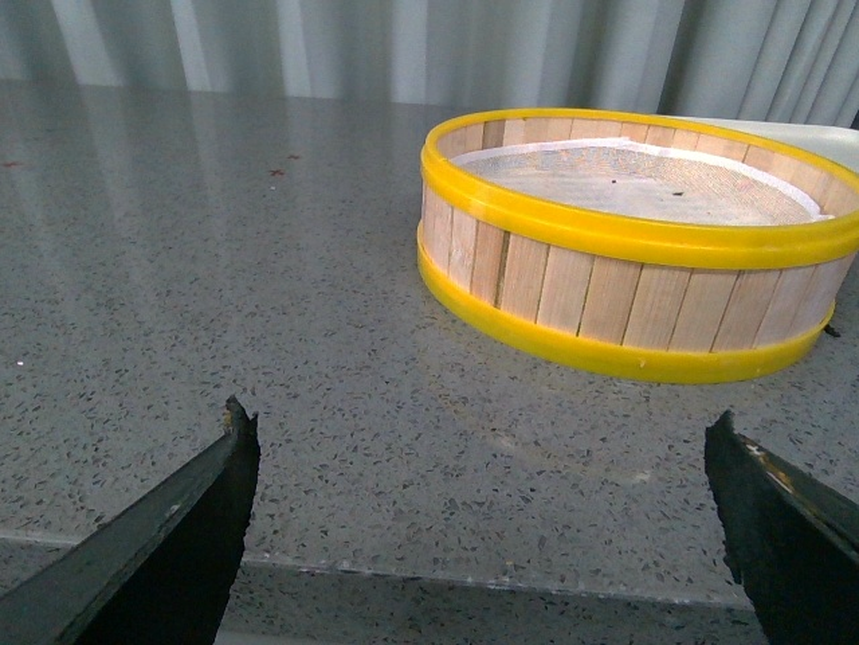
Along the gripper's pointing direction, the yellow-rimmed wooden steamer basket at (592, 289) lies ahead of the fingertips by 11 cm.
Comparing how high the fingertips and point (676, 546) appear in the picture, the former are higher.
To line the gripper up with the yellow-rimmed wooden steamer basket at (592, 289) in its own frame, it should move 5 cm to the right and 2 cm down.
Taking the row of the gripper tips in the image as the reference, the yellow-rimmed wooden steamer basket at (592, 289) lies above it.
